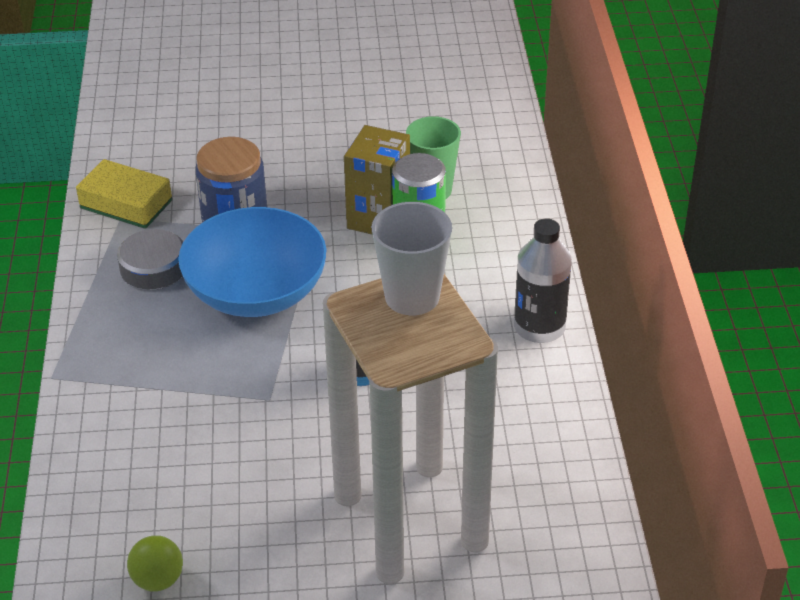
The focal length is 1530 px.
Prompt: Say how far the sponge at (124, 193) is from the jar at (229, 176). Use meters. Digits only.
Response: 0.17

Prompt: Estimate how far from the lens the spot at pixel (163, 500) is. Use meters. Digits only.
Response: 1.66

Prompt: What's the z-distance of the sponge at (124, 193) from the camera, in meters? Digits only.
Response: 1.99

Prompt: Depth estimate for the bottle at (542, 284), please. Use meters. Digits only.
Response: 1.77

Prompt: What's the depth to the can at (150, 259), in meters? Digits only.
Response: 1.90

